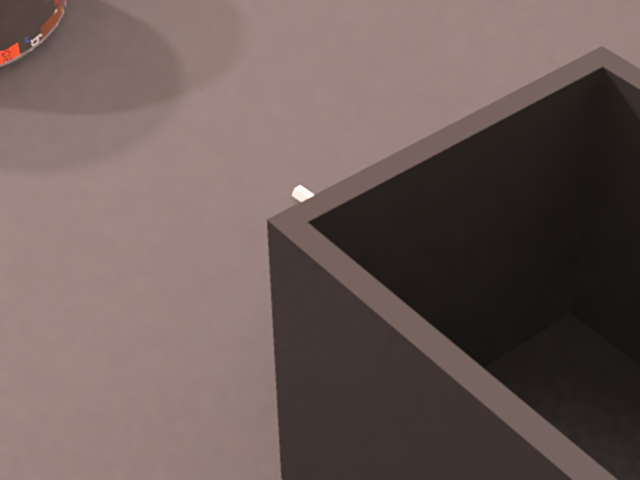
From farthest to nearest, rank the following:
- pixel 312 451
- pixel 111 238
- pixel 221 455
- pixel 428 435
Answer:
pixel 111 238, pixel 221 455, pixel 312 451, pixel 428 435

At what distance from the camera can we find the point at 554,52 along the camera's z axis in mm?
481

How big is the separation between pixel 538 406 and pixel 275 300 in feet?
0.279

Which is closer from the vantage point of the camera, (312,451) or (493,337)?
(312,451)

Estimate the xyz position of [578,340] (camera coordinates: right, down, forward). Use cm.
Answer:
(6.5, 2.5, 38.2)

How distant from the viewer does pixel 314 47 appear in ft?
1.594

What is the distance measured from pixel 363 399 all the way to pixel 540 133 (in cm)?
7.7

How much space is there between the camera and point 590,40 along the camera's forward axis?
0.486 metres

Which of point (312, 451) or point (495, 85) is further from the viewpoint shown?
point (495, 85)

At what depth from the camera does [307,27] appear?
0.495m

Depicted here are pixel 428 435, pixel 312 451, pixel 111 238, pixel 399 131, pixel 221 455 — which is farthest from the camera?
pixel 399 131

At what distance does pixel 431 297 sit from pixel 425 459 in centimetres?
6.1

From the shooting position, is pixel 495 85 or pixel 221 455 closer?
pixel 221 455

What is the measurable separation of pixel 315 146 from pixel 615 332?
0.115 meters

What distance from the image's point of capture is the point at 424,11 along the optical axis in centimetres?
50.0

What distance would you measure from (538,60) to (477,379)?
229 mm

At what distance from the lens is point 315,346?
308mm

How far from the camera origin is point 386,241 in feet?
1.053

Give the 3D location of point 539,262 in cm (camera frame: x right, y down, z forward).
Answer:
(5.3, 0.5, 36.6)

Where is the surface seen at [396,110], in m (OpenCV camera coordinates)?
(0.023, -0.039, 0.460)

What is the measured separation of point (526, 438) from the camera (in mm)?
258

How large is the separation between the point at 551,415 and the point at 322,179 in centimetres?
10.9

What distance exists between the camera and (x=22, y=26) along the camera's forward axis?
0.473m
